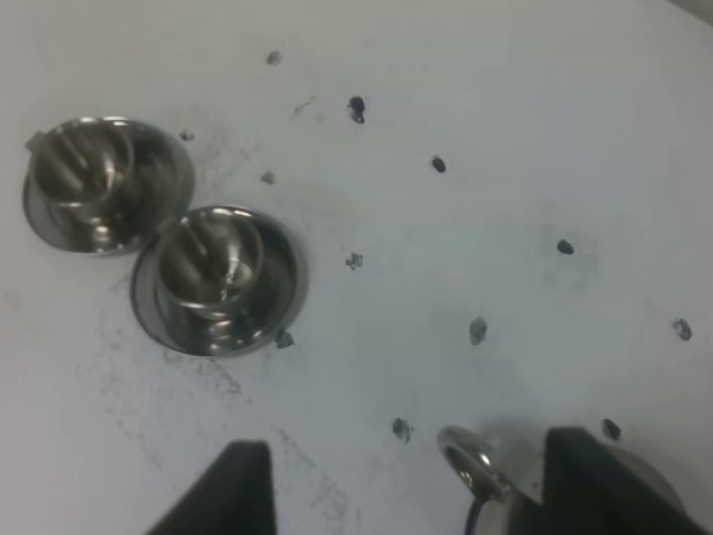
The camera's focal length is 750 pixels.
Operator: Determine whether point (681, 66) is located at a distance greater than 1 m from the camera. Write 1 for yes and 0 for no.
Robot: 0
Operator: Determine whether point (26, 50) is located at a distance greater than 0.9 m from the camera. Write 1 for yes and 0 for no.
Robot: 0
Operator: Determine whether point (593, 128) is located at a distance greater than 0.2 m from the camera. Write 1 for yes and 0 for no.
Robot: 1
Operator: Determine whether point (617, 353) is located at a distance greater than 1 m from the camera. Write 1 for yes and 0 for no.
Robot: 0
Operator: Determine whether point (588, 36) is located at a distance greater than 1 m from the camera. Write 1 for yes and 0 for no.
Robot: 0
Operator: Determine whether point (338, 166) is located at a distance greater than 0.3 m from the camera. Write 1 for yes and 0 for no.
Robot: 1
